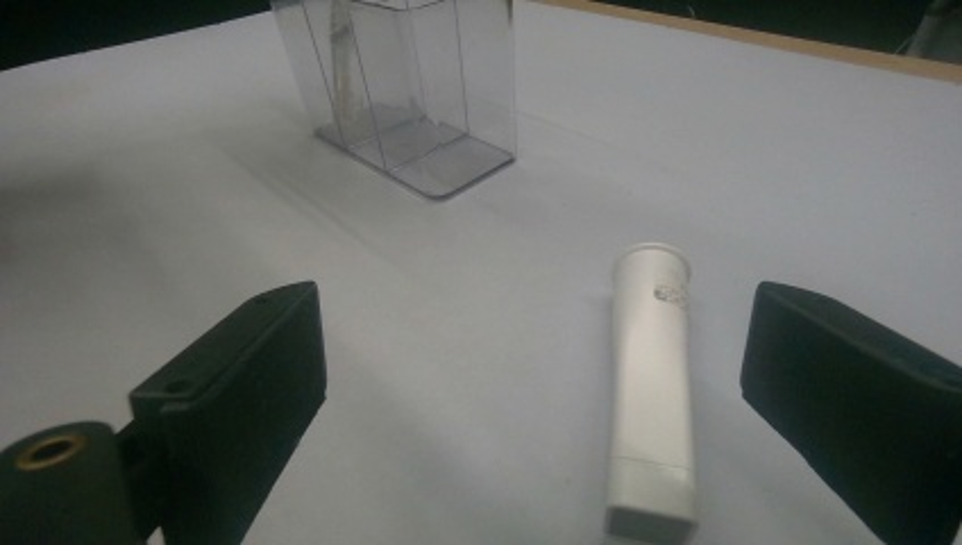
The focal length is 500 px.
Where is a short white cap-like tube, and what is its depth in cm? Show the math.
Pixel: (650, 391)
Opposite edges: (613, 393), (688, 393)
Size in the image = 688 - 613 = 75 px
True size ≈ 1.9 cm
Distance = focal length * true size / size in the image = 500 * 1.9 / 75 = 12.7 cm
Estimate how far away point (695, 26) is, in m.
0.474
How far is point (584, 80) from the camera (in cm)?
34.5
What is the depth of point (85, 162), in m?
0.301
